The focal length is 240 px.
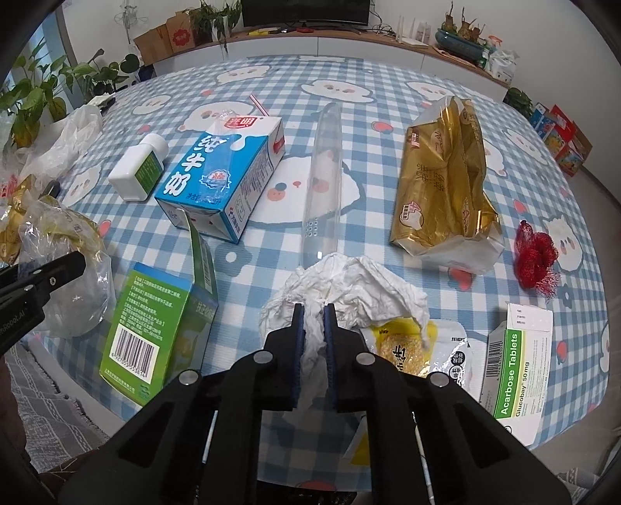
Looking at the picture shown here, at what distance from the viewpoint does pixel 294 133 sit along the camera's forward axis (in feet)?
0.760

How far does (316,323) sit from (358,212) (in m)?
0.101

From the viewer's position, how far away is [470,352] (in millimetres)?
122

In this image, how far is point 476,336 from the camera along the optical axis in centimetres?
14.1

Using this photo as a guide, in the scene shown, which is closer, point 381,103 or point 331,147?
point 331,147

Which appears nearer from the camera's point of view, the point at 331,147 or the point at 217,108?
the point at 331,147

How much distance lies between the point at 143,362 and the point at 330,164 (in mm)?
209

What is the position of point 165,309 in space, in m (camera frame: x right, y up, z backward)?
(-0.076, -0.028, -0.101)

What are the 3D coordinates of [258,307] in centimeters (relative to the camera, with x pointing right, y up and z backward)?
(-3.8, -3.5, -15.2)

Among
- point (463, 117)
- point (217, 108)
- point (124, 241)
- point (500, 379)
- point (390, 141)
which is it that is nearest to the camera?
point (500, 379)

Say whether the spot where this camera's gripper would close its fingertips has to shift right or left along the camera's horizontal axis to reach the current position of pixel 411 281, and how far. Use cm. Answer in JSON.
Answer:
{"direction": "right", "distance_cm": 6.6}

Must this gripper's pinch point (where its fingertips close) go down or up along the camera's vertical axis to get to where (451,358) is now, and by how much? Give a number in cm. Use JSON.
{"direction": "down", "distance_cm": 3.1}

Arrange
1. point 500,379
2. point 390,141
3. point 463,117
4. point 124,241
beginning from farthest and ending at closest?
point 390,141
point 124,241
point 463,117
point 500,379

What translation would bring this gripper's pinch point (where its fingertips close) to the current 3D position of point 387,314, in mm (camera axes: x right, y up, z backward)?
(37, 3, 7)

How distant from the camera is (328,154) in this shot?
216mm

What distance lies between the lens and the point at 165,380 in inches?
3.41

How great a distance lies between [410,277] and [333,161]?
12.6 centimetres

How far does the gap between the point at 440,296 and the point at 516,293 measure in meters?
0.085

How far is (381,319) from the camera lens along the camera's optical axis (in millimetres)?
122

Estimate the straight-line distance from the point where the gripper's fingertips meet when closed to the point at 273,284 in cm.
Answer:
4.5

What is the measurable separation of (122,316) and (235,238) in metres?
0.095

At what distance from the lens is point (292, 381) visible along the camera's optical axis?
2.63 inches

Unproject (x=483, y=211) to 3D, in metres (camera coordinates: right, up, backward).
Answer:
(0.098, 0.025, -0.115)

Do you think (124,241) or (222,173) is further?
(124,241)

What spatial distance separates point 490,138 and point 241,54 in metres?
1.397

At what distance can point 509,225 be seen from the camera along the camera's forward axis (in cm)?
18.6

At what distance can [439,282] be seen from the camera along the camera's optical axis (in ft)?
0.524
